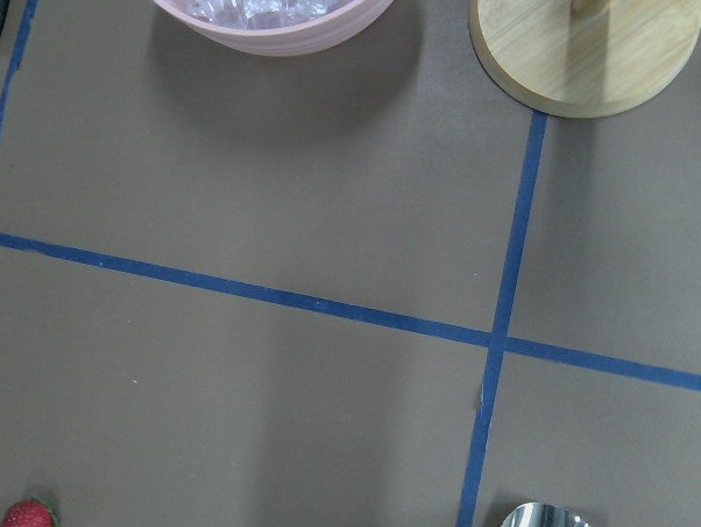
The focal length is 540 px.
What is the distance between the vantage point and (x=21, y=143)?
0.41 m

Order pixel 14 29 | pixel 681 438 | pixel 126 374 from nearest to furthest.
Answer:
1. pixel 681 438
2. pixel 126 374
3. pixel 14 29

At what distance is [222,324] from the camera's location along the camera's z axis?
384 millimetres

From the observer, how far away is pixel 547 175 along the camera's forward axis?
1.211 feet

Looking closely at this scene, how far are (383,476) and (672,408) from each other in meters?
0.19

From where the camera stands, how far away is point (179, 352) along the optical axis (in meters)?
0.39

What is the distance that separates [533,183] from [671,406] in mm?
168

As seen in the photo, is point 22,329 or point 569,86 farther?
point 22,329

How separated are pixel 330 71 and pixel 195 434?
0.910 feet

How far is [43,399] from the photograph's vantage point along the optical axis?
1.289 ft

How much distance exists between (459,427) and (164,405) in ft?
0.68

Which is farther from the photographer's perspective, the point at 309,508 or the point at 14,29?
the point at 14,29

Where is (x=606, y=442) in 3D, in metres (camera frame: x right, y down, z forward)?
(0.164, 0.115, 0.348)

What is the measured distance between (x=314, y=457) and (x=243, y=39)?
0.896ft

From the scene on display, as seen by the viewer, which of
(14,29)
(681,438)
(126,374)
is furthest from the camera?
(14,29)

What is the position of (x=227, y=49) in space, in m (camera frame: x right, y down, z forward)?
(-0.093, -0.161, 0.404)

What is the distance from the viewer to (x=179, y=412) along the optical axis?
0.38 m

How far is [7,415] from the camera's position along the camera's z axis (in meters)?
0.40

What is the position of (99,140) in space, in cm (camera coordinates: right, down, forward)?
(-19.2, -9.4, 40.8)

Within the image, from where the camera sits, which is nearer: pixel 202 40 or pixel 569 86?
pixel 569 86

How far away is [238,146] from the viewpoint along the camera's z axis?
0.40m

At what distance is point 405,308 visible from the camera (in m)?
0.37

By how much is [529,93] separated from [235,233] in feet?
0.74
